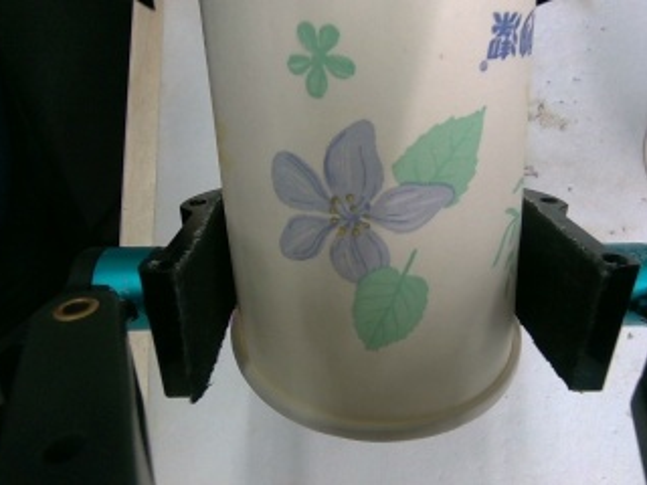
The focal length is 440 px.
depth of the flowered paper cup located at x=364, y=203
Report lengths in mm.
73 mm
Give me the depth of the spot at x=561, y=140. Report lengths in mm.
204 mm
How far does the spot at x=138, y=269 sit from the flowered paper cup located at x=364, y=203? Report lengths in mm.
41 mm
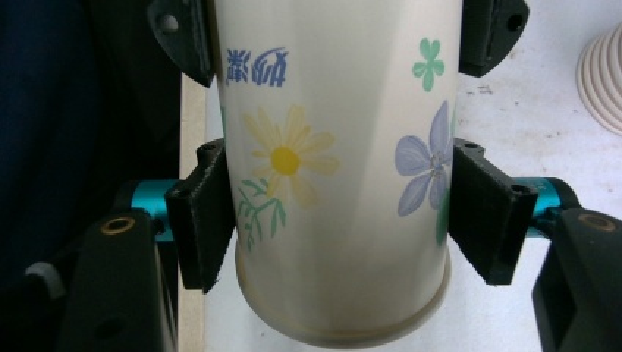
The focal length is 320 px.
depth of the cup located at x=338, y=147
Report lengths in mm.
68 mm
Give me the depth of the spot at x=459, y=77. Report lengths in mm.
190 mm
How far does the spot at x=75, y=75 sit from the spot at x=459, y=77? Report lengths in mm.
275 mm
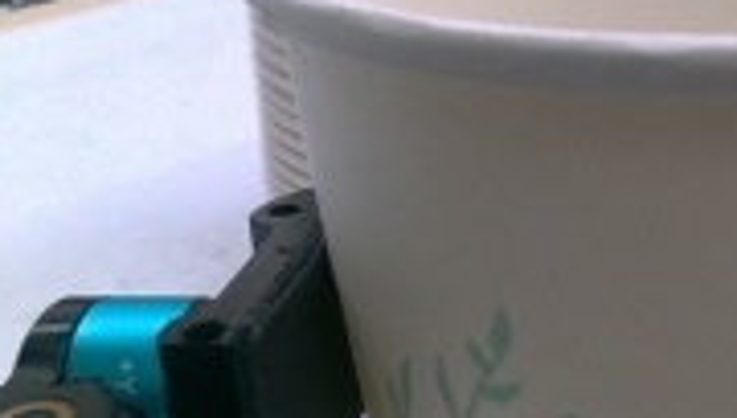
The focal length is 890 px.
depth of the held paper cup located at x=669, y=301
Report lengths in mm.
57 mm
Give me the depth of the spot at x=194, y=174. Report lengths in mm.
331 mm
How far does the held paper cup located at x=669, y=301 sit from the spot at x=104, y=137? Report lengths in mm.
321 mm
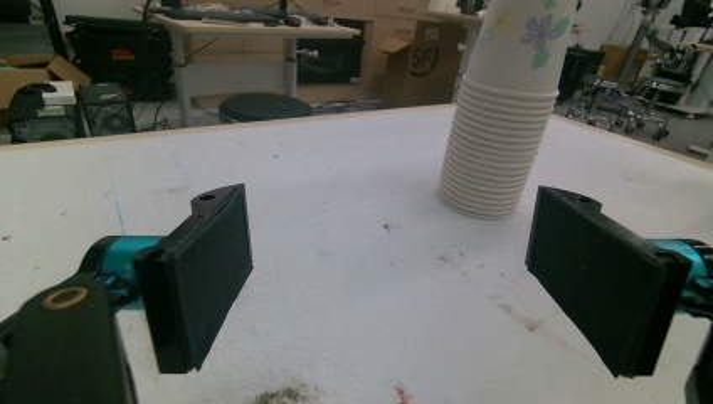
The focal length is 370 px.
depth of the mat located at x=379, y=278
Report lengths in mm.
233 mm
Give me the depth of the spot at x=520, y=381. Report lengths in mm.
178 mm
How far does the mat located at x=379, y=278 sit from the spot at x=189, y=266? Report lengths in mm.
173 mm
